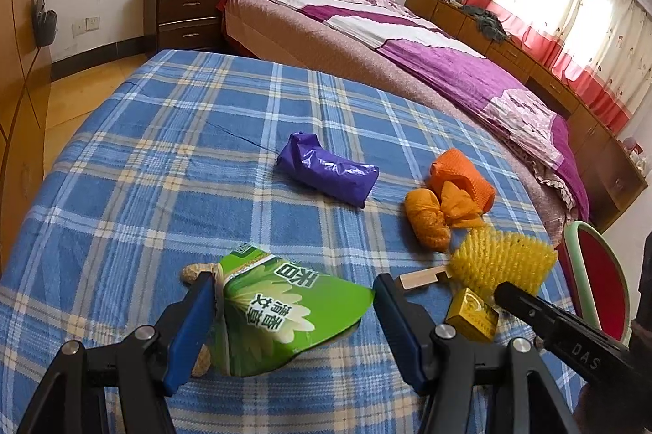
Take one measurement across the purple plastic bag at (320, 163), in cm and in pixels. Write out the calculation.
Physical size ≈ 7.4 cm
Opposite edges: (285, 146), (371, 189)
Size in the image = √((371 - 285)² + (189 - 146)²) = 96 px
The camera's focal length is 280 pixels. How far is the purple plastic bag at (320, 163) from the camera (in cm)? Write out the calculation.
Distance from the camera = focal length · physical size / size in the image = 280 · 7.4 / 96 = 21.6 cm
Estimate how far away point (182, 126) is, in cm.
23.1
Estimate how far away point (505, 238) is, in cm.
17.7
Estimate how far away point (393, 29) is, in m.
1.076
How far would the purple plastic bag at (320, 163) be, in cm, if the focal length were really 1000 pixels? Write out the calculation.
Distance from the camera = focal length · physical size / size in the image = 1000 · 7.4 / 96 = 77.1 cm
